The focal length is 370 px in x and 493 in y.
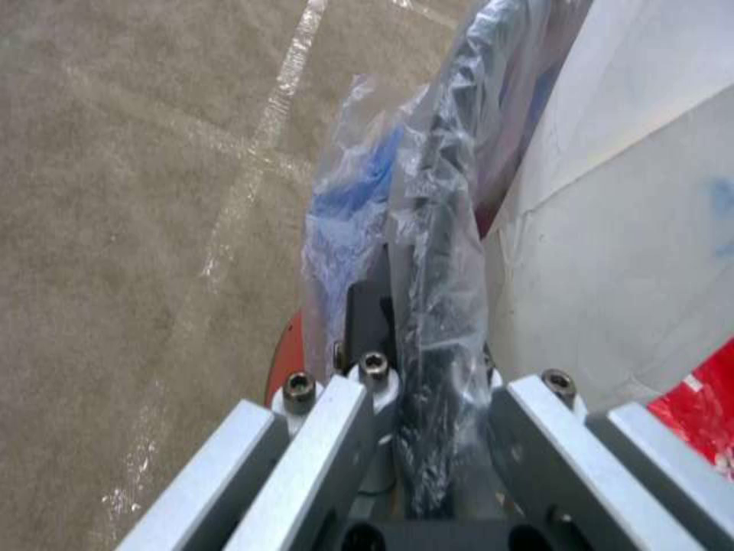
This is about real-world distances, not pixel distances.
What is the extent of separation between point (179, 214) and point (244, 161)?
5.17 inches

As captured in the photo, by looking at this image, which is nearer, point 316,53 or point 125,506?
point 125,506

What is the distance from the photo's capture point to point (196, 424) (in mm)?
438

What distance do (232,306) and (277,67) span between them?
431 mm

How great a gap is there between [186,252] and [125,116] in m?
0.237

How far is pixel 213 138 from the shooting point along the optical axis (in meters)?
0.638

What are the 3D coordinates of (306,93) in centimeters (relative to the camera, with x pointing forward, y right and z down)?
(74.9, -12.1, -27.0)

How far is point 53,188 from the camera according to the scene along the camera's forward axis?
52.2 cm

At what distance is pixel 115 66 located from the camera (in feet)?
2.149

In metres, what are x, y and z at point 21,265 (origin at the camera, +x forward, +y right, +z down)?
(0.465, -0.438, -0.005)

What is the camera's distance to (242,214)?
584 millimetres

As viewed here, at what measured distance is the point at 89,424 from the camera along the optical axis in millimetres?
410

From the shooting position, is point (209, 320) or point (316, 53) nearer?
point (209, 320)

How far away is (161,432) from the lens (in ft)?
1.394

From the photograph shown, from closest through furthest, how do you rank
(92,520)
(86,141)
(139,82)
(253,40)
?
(92,520) < (86,141) < (139,82) < (253,40)

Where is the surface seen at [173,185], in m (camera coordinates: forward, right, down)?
(0.575, -0.302, -0.101)

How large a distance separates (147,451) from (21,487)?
11.1cm

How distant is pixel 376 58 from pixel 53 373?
29.45 inches

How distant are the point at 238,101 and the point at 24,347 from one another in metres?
0.436

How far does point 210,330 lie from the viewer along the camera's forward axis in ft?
1.611

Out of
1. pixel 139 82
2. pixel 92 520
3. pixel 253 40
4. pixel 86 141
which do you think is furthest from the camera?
pixel 253 40

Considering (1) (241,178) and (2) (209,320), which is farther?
(1) (241,178)

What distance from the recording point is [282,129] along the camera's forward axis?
68.8cm
